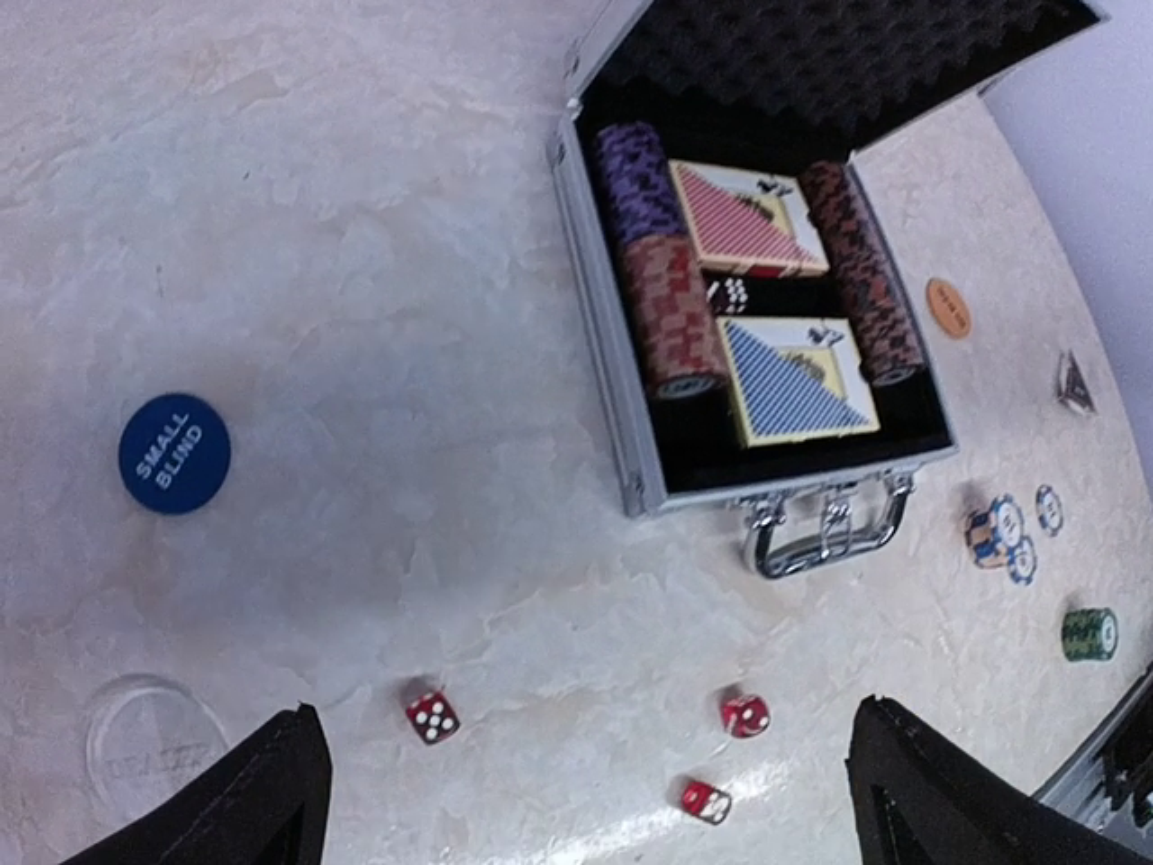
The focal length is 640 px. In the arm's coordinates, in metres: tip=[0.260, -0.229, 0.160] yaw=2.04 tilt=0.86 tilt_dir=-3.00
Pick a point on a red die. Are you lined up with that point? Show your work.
Red die: at (429, 712)
Spot straight below the gripper: (447, 694)
Offset right in the image ≈ -0.008 m
Offset up in the image ≈ -0.006 m
Image right, in the arm's axes = (cos(yaw), sin(yaw)) = (cos(2.04), sin(2.04)) = (-0.452, 0.892)
Image up, in the arm's axes = (-sin(yaw), cos(yaw)) = (-0.892, -0.452)
Move = offset right × image right + offset up × image up = -0.008 × (-0.452, 0.892) + (-0.006) × (-0.892, -0.452) = (0.009, -0.004) m
New position = tip + move = (0.260, -0.229) + (0.009, -0.004) = (0.269, -0.233) m
Length of the move = √(0.009² + (-0.004)²) = 0.010 m
Lined up (within 0.02 m)? 0.010 < 0.02, so yes
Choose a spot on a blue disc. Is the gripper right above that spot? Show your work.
Blue disc: at (173, 442)
Spot straight below the gripper: (447, 694)
Offset right in the image ≈ -0.116 m
Offset up in the image ≈ 0.090 m
Image right, in the arm's axes = (cos(yaw), sin(yaw)) = (cos(2.04), sin(2.04)) = (-0.452, 0.892)
Image up, in the arm's axes = (-sin(yaw), cos(yaw)) = (-0.892, -0.452)
Move = offset right × image right + offset up × image up = -0.116 × (-0.452, 0.892) + 0.090 × (-0.892, -0.452) = (-0.028, -0.144) m
New position = tip + move = (0.260, -0.229) + (-0.028, -0.144) = (0.232, -0.373) m
Length of the move = √((-0.028)² + (-0.144)²) = 0.147 m
Lined up (within 0.02 m)? 0.147 ≥ 0.02, so no
